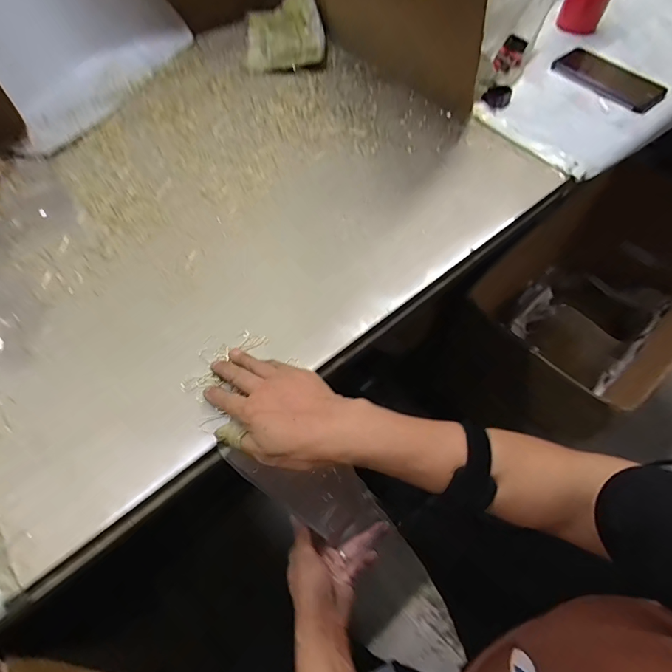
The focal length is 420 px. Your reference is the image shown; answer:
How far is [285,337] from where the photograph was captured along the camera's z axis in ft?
1.447

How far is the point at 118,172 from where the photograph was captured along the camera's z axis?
58.8 cm

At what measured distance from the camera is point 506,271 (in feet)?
3.968

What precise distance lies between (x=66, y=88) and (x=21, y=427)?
1.895 ft

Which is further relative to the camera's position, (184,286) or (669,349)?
(669,349)

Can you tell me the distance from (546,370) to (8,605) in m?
0.746

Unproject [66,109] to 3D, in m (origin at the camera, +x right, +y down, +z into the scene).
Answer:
(-0.429, -0.359, 0.664)

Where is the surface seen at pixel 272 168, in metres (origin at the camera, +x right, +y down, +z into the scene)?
(-0.088, -0.231, 0.577)

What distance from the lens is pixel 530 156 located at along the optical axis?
1.885 ft

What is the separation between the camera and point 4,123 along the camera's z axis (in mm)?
582

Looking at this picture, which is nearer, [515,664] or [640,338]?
[515,664]

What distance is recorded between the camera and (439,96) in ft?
1.973

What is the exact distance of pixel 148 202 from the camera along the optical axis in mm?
556

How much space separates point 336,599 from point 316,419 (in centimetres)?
22.5

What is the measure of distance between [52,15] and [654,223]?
1280mm

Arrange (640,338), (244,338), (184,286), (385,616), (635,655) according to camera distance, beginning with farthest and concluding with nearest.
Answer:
(640,338), (385,616), (184,286), (244,338), (635,655)

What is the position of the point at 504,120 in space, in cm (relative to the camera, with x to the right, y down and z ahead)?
(25.0, -31.9, 61.9)

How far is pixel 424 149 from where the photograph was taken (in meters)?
0.594

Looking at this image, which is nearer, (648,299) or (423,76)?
(423,76)

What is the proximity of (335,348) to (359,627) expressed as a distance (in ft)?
2.467

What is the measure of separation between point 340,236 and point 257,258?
10.4cm

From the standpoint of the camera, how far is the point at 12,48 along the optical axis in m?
0.637

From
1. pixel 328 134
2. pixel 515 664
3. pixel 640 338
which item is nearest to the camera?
pixel 515 664
